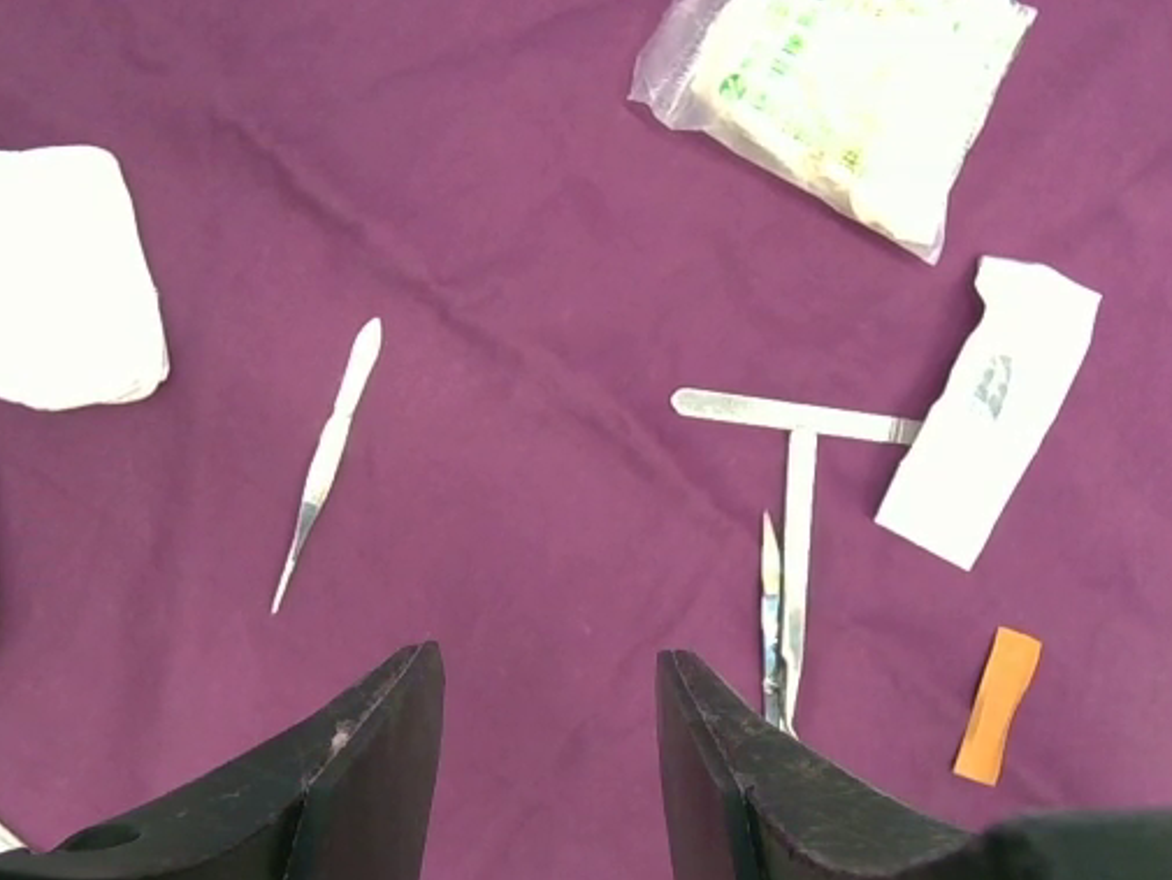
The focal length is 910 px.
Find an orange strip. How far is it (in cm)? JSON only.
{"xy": [1017, 653], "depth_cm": 35.3}
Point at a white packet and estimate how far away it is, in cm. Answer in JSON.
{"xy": [857, 96], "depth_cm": 28.1}
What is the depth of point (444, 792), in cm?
32.0
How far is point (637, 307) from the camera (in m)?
0.308
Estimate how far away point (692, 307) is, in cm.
31.1
